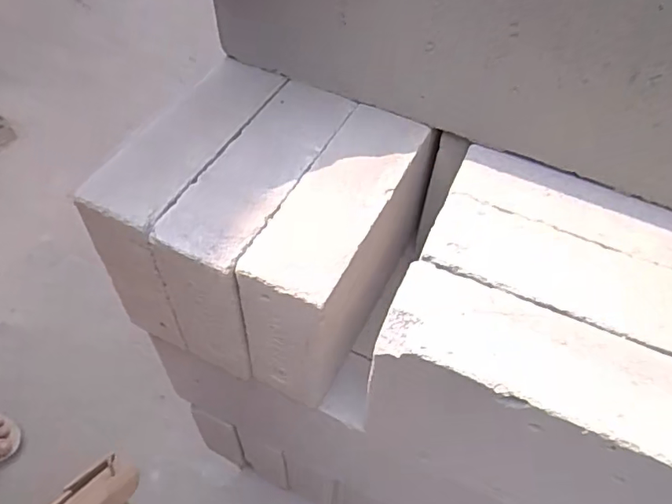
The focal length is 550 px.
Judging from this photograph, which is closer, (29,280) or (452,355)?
(452,355)

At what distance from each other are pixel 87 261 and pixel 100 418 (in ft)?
1.39

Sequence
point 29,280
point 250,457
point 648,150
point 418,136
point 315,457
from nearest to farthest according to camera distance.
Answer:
point 648,150 < point 418,136 < point 315,457 < point 250,457 < point 29,280

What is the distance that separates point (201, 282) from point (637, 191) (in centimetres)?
35.9

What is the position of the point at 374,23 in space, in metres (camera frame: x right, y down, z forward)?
(0.032, -0.191, 0.460)

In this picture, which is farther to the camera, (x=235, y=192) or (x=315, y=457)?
(x=315, y=457)

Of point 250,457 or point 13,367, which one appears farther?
point 13,367

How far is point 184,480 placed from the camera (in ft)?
3.67

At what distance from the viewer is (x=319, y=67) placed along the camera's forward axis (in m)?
0.52

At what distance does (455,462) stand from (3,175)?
4.795 feet

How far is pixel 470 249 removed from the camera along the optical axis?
426 millimetres

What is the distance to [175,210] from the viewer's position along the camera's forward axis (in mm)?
436

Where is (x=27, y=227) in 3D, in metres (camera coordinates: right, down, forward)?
(-0.817, -0.065, 1.462)

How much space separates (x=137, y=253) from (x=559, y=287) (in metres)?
0.33

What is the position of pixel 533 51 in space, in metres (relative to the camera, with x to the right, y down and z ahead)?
(0.147, -0.149, 0.410)

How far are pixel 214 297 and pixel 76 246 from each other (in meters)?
1.16

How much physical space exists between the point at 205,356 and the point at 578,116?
0.41 metres

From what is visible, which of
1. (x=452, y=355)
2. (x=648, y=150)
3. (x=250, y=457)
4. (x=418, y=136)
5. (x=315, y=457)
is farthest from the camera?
(x=250, y=457)

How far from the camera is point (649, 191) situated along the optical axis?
0.45 meters

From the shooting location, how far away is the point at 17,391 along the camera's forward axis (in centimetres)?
122.9

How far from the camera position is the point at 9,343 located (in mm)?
1294

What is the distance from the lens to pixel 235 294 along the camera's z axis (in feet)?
1.42

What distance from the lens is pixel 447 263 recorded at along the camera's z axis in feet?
1.37
